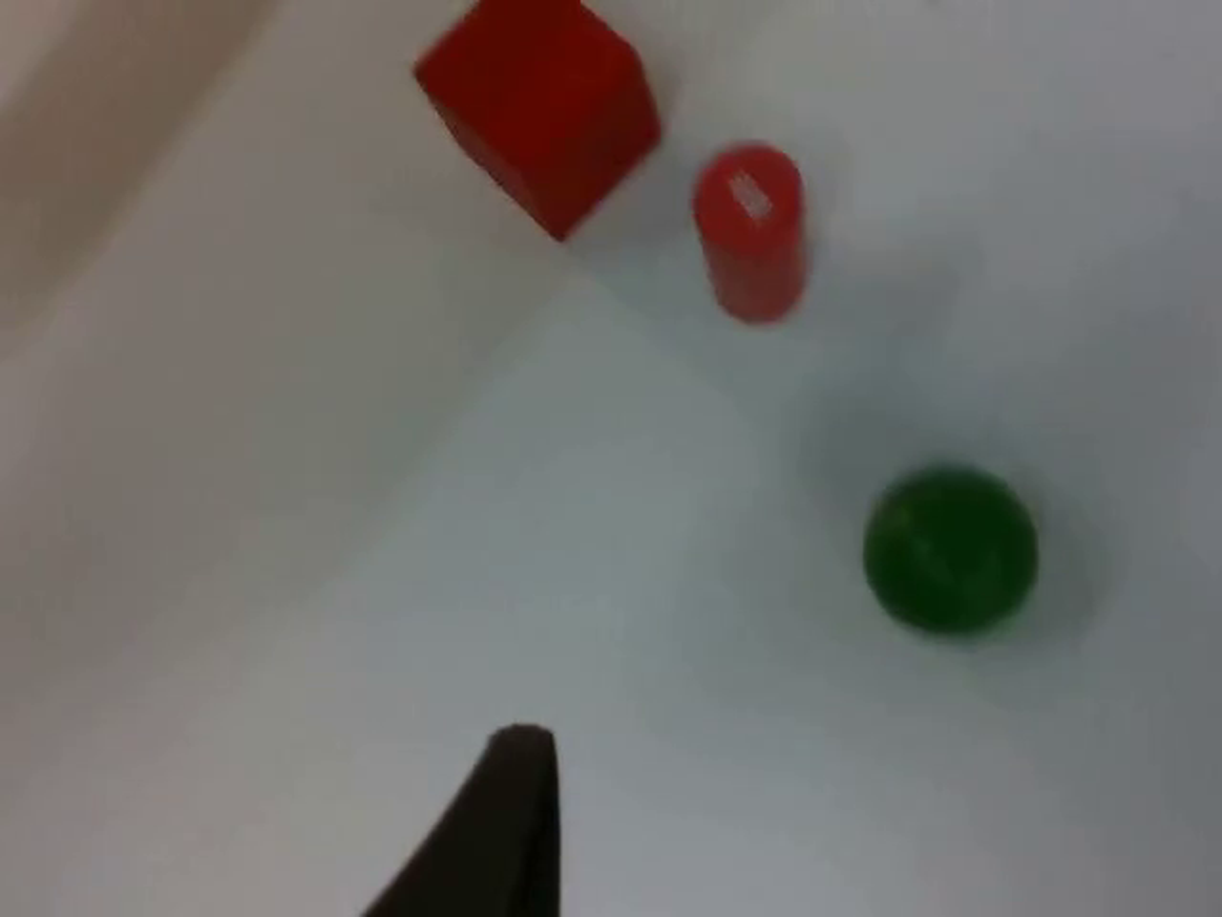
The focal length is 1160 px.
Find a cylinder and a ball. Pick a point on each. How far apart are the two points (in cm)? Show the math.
Cylinder: pixel (749, 232), depth ≈ 29.7 cm
Ball: pixel (948, 551), depth ≈ 29.9 cm
Gap across the image ≈ 9.6 cm
Depth gap = 29.9 − 29.7 = 0.2 cm
Total distance = √(gap across the image² + depth gap²) = √(9.6² + 0.2²) = 9.6 cm
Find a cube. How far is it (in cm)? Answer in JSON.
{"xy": [537, 109], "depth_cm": 32.2}
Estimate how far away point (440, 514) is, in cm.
35.8
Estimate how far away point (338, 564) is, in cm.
35.9
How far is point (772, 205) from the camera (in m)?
0.298
